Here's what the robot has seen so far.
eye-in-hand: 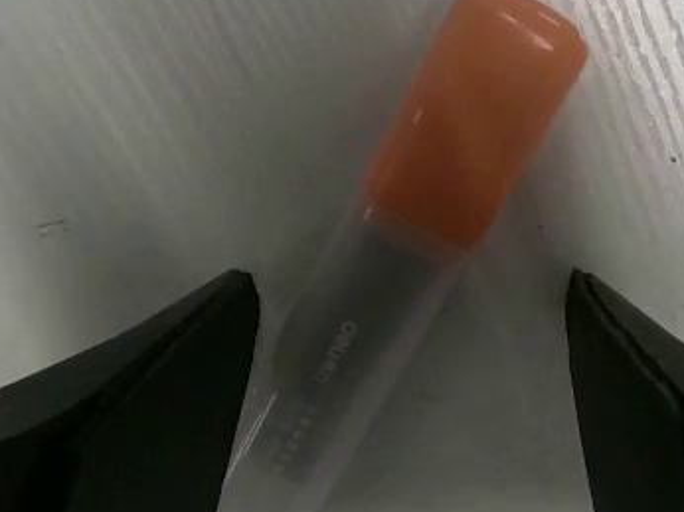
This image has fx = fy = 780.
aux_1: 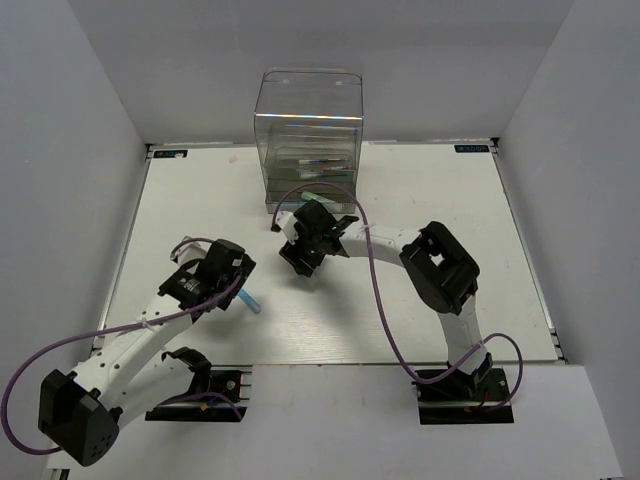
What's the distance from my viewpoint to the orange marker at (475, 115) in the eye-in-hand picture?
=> Approximately 12.1 centimetres.
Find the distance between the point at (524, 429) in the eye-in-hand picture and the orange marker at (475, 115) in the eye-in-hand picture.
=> Approximately 7.0 centimetres.
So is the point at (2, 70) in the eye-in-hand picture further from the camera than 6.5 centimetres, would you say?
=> Yes.
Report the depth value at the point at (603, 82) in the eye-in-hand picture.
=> Approximately 13.2 centimetres.
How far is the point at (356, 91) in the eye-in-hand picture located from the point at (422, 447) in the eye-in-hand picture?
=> Approximately 7.4 centimetres.
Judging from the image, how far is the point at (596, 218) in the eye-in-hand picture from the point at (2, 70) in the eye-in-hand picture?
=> Approximately 11.4 centimetres.
